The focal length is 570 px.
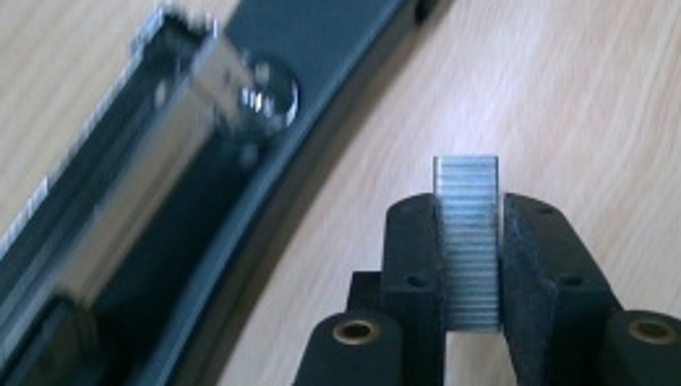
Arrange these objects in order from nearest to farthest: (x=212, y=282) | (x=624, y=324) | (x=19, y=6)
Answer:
(x=624, y=324) < (x=212, y=282) < (x=19, y=6)

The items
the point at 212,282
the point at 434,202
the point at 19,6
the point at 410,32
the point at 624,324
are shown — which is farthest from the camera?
the point at 19,6

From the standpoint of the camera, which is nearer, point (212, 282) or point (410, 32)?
point (212, 282)

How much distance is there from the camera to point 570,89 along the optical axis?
14.8 centimetres

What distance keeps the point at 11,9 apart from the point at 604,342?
8.59 inches

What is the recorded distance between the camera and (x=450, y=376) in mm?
131

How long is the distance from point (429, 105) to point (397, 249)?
78 mm

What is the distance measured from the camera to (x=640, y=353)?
6.3 cm

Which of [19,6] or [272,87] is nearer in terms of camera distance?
[272,87]

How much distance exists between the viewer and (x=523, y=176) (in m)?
0.14

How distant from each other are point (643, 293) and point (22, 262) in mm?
134

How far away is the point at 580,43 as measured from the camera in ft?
0.50

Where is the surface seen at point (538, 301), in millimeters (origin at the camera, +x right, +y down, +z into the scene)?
(29, 16, 79)

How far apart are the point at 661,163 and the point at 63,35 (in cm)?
18.8

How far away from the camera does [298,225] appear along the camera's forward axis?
155 millimetres

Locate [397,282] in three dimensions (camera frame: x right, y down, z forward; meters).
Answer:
(0.008, 0.013, 0.078)

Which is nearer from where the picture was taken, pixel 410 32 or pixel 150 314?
pixel 150 314

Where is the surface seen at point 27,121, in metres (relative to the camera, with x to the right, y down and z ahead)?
(-0.097, -0.022, 0.191)

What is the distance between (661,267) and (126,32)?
0.570ft

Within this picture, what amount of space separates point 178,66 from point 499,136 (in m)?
0.08

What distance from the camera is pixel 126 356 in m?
0.14

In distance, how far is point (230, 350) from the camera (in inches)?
5.82

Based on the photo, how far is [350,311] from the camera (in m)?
0.08
